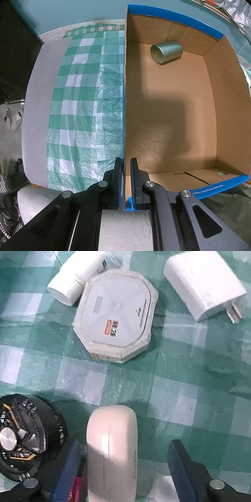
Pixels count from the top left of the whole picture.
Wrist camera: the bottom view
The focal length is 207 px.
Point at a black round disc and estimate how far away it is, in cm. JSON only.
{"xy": [21, 437], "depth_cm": 11.3}
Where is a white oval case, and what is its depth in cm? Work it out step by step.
Location: (111, 460)
Endpoints: (87, 462), (137, 462)
Span in the image = 137 - 87 = 50 px
Real span ≈ 2.9 cm
Depth = focal length · real span / span in the image = 207 · 2.9 / 50 = 12.0 cm
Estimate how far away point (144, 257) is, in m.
0.155
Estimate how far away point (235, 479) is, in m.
0.143
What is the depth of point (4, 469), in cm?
11.6
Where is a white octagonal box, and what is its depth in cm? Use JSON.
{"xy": [116, 312], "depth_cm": 13.1}
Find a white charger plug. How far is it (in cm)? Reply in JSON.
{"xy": [203, 281], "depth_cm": 12.6}
